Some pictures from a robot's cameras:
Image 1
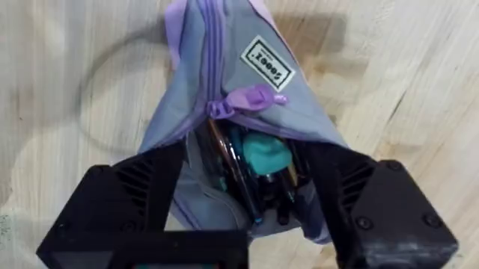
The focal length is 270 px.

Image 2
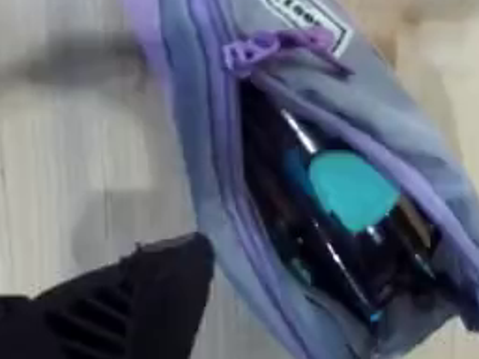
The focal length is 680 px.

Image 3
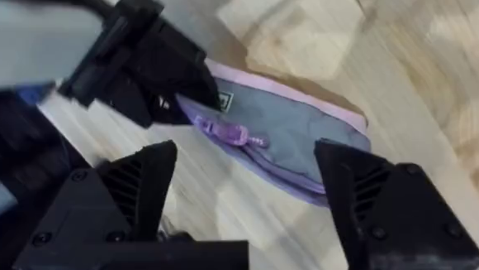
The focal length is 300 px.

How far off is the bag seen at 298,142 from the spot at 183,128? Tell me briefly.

Around 181 mm.

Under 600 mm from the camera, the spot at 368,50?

yes

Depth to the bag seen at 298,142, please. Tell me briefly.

About 283 mm from the camera.

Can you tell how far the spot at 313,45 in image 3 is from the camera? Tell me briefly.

Depth: 308 mm.

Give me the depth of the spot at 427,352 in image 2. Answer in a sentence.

The depth is 379 mm.

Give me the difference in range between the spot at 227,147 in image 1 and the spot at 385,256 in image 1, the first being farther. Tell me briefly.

About 97 mm further away.

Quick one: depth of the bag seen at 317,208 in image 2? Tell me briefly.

312 mm from the camera.

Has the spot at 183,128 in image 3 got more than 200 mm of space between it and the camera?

yes

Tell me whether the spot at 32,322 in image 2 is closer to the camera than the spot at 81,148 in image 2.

yes

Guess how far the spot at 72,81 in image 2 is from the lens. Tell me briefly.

329 mm.

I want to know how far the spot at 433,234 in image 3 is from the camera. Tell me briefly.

About 105 mm from the camera.

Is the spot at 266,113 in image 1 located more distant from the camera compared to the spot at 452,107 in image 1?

no

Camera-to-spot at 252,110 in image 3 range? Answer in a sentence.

The spot at 252,110 in image 3 sits about 301 mm away.

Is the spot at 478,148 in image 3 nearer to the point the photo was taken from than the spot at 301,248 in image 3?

yes

